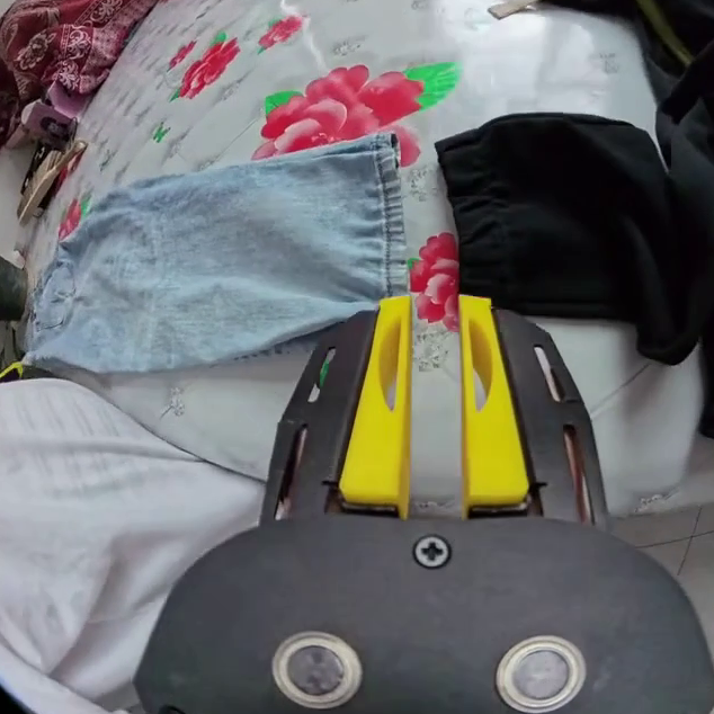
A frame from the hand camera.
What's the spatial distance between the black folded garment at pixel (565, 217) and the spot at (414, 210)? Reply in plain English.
From the black folded garment at pixel (565, 217) to the spot at (414, 210) it is 0.115 metres.
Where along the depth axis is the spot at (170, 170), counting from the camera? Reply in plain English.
From the lens, the spot at (170, 170) is about 0.365 metres away.
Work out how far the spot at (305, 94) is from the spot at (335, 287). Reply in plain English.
The spot at (335, 287) lies at a distance from the spot at (305, 94) of about 0.232 metres.
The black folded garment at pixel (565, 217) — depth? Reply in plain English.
The depth of the black folded garment at pixel (565, 217) is 0.171 metres.
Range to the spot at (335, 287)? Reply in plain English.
The camera is separated from the spot at (335, 287) by 0.245 metres.
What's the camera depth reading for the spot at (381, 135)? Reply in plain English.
From the viewpoint of this photo, the spot at (381, 135) is 0.219 metres away.
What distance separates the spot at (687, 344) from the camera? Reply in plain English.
The z-distance from the camera to the spot at (687, 344) is 0.116 metres.
